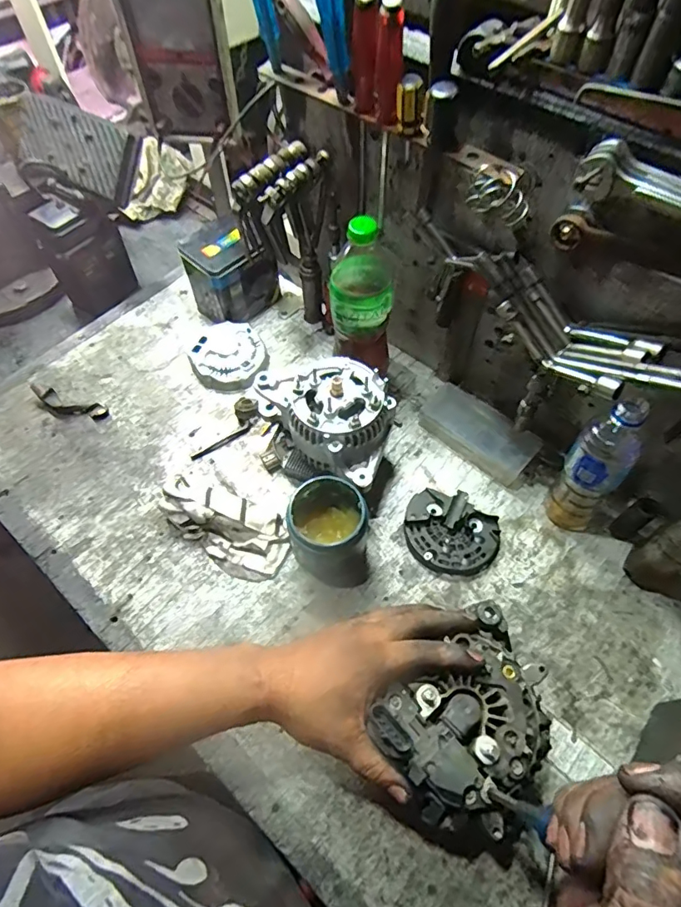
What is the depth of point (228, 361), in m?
0.75
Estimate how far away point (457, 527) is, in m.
0.61
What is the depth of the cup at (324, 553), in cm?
59.0
